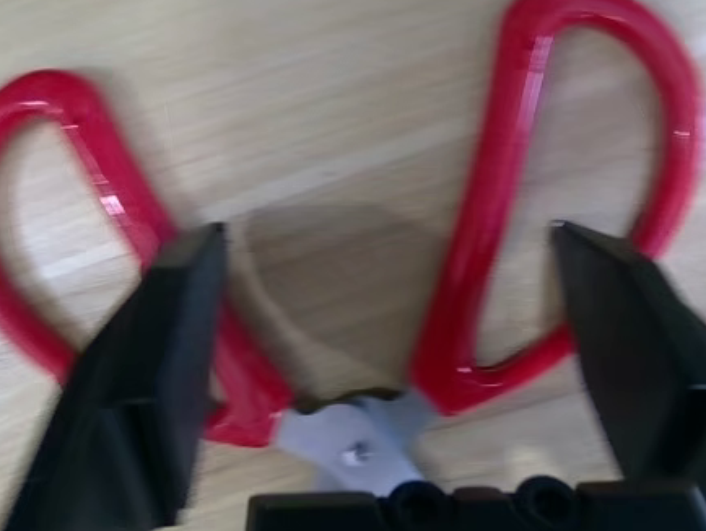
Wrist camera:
The red-handled scissors seen at <467, 263> further away than the spot at <127, 390>?
yep
Which one's further back, the spot at <653, 331> or the spot at <57, 176>?
the spot at <57, 176>
Quick sanity check: the spot at <150, 209> more than 7 cm out from the camera?
yep
I'd like the distance from the camera to the spot at <156, 310>. [cm]
around 9.3 cm
Which is the closer of the two, the spot at <64, 489> or the spot at <594, 300>?
the spot at <64, 489>
what's the real distance the red-handled scissors seen at <467, 263> to the spot at <594, 300>
[cm]
around 2.6 cm
Please estimate how far the spot at <127, 390> lies from the spot at <156, 310>. [cm]
around 1.4 cm
